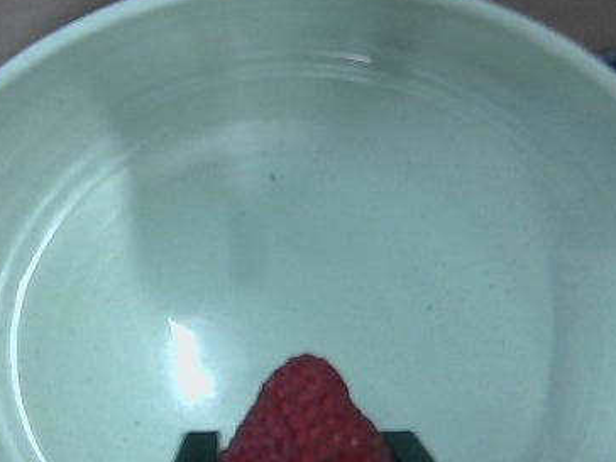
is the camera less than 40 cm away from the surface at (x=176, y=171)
Yes.
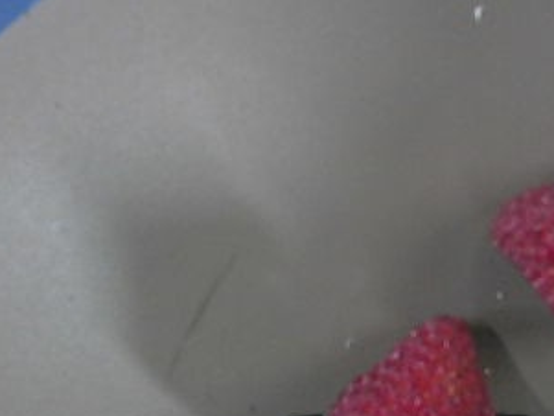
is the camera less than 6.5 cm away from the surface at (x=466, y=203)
No.
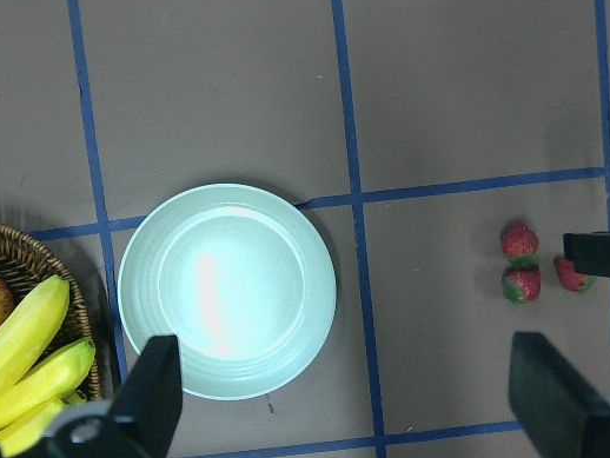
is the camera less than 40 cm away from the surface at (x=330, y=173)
No.
